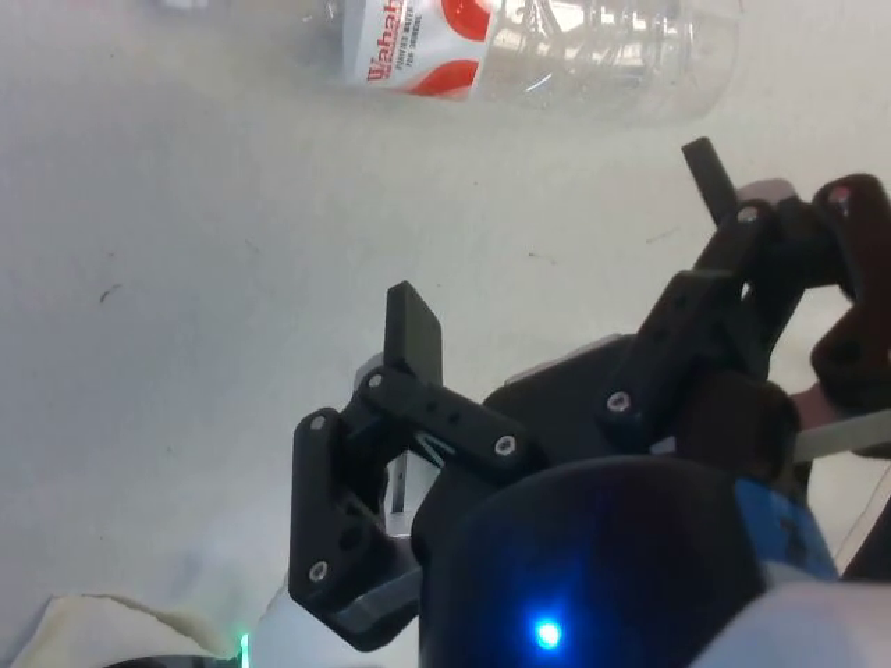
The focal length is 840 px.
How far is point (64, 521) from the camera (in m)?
0.57
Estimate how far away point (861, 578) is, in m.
0.80
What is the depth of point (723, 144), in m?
0.45
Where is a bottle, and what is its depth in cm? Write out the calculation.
Position in the image: (627, 61)
Edge pixels: (343, 61), (734, 61)
Size in the image = 734 - 343 = 391 px
True size ≈ 15.8 cm
Distance from the camera = focal length * true size / size in the image = 840 * 15.8 / 391 = 33.9 cm
